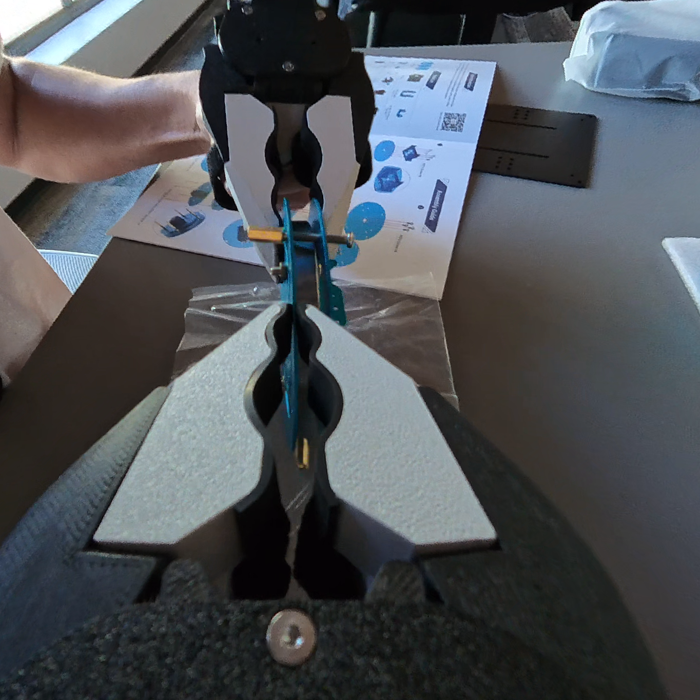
Of the printed leaflet at [420, 158] and pixel [12, 545], the lower depth value goes to pixel [12, 545].
Of pixel [294, 196] and pixel [121, 488], nearest the camera position is pixel [121, 488].
The depth gap between pixel [469, 532] and the farther pixel [24, 509] is 13.3 cm.
In this photo, of pixel [120, 150] and pixel [591, 385], the more distant one is pixel [120, 150].
The distance separating the printed leaflet at [420, 158] and pixel [120, 150] is roughly 26.8 cm.
Measured in 3D, the distance from pixel [294, 196] to pixel [591, 385] is 21.6 cm.
